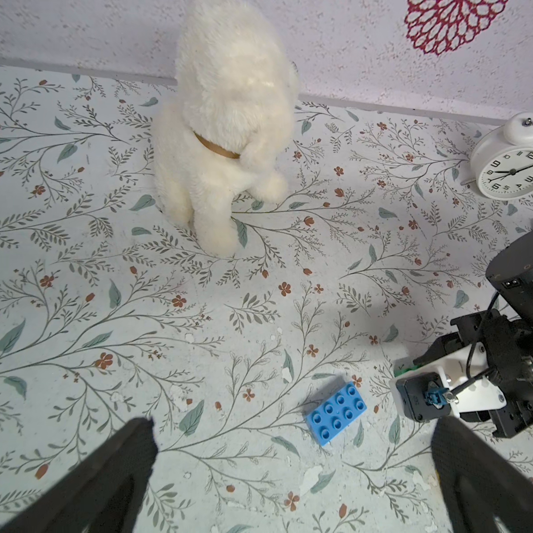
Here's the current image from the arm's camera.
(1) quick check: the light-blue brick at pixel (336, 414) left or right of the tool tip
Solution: Right.
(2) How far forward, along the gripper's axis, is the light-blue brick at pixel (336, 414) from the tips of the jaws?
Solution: 15.2 cm.
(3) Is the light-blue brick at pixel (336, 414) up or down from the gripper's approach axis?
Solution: Down.
